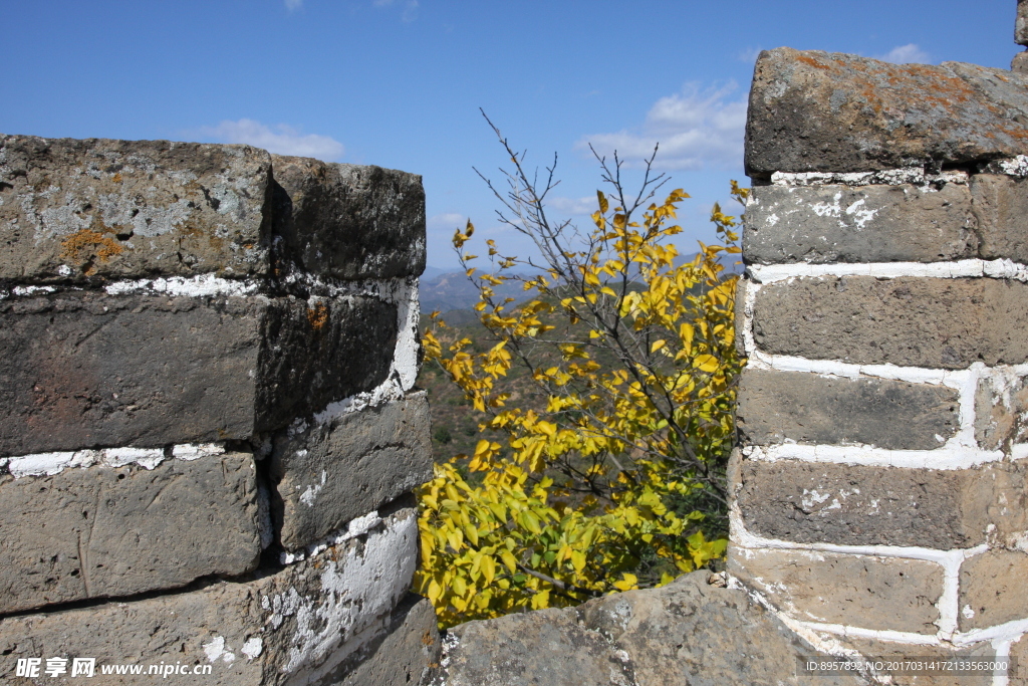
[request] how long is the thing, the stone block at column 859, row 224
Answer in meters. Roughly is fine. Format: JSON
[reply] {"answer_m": 0.3}
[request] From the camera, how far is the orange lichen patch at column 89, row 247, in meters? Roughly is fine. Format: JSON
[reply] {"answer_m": 1.1}
